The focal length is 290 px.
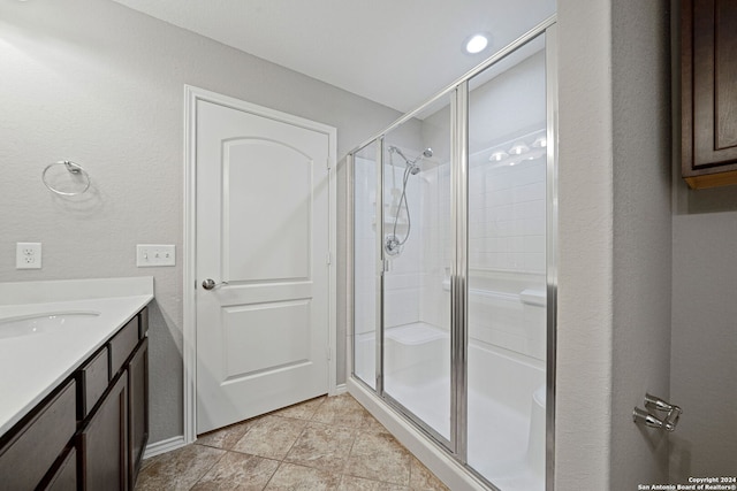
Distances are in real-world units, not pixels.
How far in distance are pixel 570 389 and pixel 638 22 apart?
40.4 inches

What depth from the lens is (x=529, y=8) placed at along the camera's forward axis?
59.6 inches

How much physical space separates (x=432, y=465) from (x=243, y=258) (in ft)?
5.20

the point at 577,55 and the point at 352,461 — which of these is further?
the point at 352,461

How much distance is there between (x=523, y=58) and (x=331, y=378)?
7.55ft

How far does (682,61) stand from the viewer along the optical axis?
33.2 inches

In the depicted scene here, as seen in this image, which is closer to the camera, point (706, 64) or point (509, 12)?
point (706, 64)

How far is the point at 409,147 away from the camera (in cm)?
204

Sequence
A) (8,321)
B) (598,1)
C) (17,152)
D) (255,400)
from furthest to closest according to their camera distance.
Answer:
1. (255,400)
2. (17,152)
3. (8,321)
4. (598,1)

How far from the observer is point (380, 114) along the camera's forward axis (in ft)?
8.25

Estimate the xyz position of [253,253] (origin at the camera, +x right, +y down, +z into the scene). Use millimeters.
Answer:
(-761, 54, 1901)

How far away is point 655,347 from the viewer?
897mm

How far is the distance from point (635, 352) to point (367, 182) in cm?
176

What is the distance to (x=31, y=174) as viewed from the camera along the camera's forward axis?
1.33 metres

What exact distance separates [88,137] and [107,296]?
2.65 feet

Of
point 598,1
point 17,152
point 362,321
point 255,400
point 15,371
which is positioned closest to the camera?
point 15,371

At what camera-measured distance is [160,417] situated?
161 centimetres

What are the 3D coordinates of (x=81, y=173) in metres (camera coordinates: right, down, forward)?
(-1.43, -0.36, 1.42)

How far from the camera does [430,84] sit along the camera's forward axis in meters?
2.24

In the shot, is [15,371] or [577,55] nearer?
[15,371]

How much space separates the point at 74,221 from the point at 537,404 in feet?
7.62

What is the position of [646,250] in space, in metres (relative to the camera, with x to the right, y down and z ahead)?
(0.81, 0.01, 0.83)

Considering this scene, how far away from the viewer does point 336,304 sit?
7.39 ft
